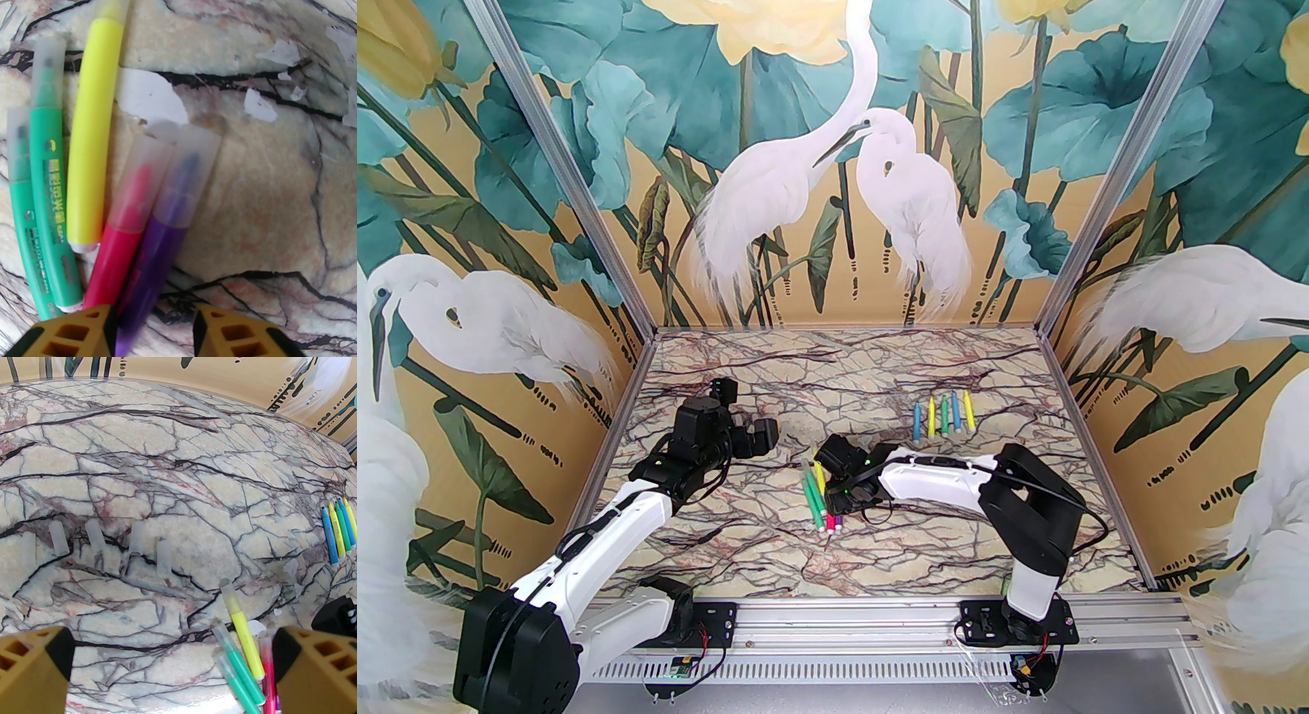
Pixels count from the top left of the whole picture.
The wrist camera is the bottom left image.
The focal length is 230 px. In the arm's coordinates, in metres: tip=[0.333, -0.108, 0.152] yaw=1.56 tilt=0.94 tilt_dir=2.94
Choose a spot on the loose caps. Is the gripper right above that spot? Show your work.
Loose caps: at (59, 538)
Going straight down, the gripper lands at: (127, 632)
Offset right in the image ≈ -0.078 m
Offset up in the image ≈ 0.091 m
Image right, in the arm's axes = (cos(yaw), sin(yaw)) = (cos(1.56), sin(1.56)) = (0.011, 1.000)
Image up, in the arm's axes = (-sin(yaw), cos(yaw)) = (-1.000, 0.011)
Move = offset right × image right + offset up × image up = -0.078 × (0.011, 1.000) + 0.091 × (-1.000, 0.011) = (-0.092, -0.077) m
New position = tip + move = (0.333, -0.108) + (-0.092, -0.077) = (0.241, -0.185) m
Distance to move = √((-0.092)² + (-0.077)²) = 0.120 m
Lined up (within 0.02 m)? 0.120 ≥ 0.02, so no
